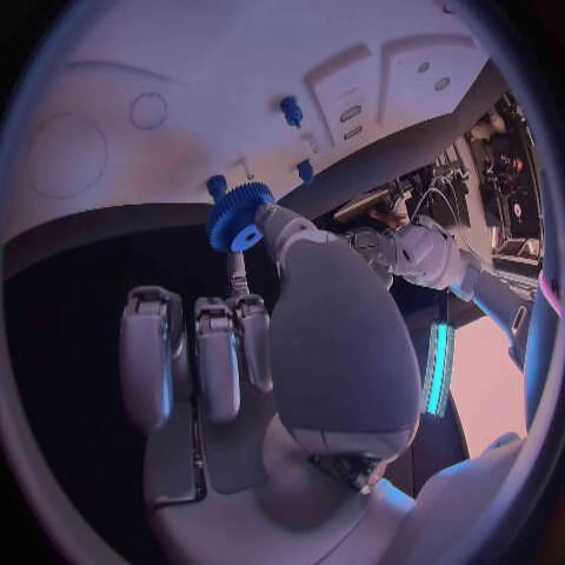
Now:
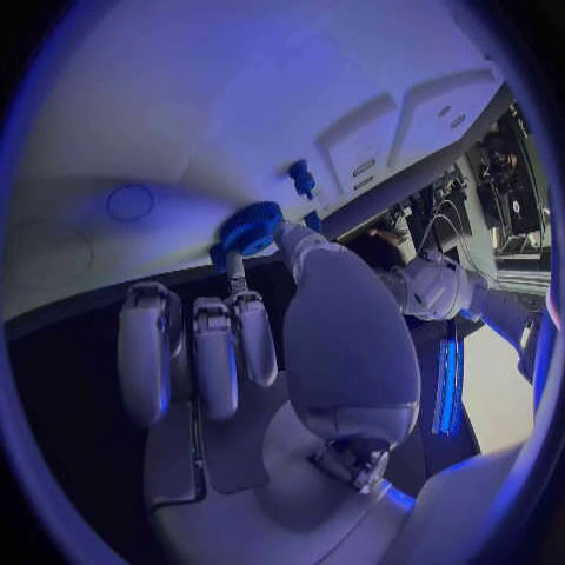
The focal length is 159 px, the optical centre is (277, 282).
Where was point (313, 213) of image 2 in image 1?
[306, 162]
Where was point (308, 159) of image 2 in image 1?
[298, 96]
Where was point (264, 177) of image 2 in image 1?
[258, 106]
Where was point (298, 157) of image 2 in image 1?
[288, 93]
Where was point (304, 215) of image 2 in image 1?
[297, 164]
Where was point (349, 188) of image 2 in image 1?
[338, 136]
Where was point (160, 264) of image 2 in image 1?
[161, 188]
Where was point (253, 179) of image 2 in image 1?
[249, 107]
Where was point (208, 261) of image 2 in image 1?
[205, 198]
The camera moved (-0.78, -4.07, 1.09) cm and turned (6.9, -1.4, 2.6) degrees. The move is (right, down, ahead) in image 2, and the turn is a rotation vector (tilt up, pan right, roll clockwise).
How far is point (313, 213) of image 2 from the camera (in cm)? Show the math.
Same point in image 1: (306, 162)
Lens distortion: too large to triangulate
Estimated depth ~ 19.8 cm
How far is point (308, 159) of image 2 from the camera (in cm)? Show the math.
Same point in image 1: (298, 96)
Lens distortion: too large to triangulate
Estimated depth ~ 9.6 cm
